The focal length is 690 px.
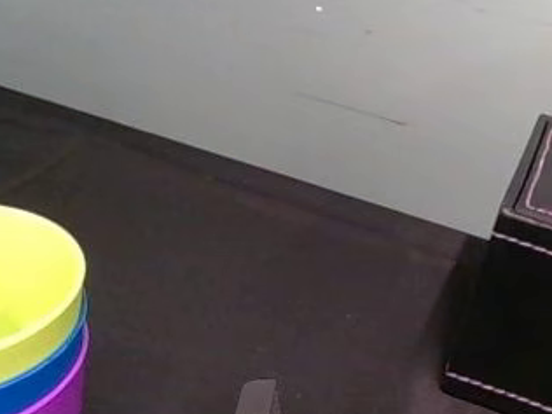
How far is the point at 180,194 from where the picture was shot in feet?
1.384

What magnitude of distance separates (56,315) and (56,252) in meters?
0.034

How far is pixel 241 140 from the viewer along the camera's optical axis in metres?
0.783

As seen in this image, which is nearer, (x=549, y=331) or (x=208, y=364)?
(x=549, y=331)

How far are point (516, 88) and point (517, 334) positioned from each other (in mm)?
410

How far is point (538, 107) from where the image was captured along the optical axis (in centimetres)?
62.0

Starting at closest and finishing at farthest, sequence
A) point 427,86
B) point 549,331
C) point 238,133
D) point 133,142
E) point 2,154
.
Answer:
point 549,331 < point 2,154 < point 133,142 < point 427,86 < point 238,133

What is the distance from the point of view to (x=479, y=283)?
265 mm

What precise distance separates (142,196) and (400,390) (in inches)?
7.81

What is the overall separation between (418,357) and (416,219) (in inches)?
5.11

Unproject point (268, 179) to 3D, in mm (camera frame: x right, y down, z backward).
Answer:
(-4, -17, -451)

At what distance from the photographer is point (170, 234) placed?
1.263 ft

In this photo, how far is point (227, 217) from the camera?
40.6 cm

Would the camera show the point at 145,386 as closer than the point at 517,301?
No

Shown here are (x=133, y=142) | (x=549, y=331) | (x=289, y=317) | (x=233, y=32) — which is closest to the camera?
(x=549, y=331)

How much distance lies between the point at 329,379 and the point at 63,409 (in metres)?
0.145

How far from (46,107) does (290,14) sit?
284mm

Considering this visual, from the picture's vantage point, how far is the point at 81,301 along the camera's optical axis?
17.5cm

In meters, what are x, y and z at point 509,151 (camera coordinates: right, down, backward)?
(0.226, -0.055, -0.650)

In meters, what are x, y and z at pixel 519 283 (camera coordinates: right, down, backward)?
(0.094, 0.030, -0.256)

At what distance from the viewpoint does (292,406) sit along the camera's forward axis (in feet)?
0.930

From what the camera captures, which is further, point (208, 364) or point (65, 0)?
point (65, 0)

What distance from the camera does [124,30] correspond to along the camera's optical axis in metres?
0.792
